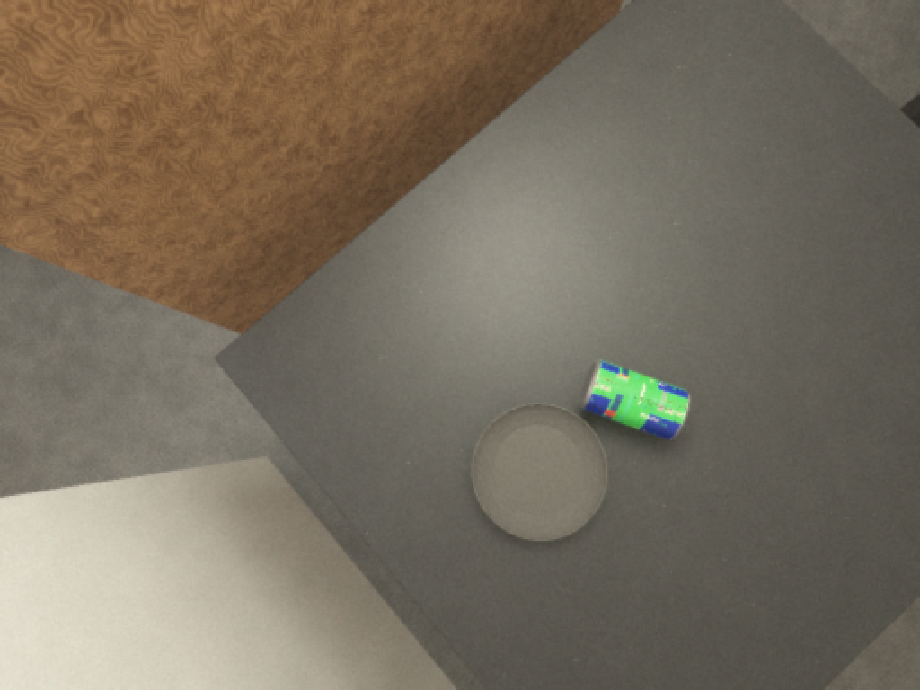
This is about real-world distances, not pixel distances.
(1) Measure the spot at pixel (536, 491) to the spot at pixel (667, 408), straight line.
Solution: ~7.7in
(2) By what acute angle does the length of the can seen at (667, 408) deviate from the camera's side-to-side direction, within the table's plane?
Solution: ~20 degrees
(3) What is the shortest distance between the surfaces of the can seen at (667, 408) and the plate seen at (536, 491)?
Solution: ~0.4in
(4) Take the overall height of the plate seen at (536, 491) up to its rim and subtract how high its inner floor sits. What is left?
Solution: ~0.6in
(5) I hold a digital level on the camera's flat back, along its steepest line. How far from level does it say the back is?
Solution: ~8 degrees
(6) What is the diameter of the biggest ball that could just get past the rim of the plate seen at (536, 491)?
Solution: ~6.6in
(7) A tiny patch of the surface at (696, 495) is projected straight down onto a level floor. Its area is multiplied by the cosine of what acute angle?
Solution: ~0 degrees
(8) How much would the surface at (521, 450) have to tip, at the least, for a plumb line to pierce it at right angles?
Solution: ~0 degrees
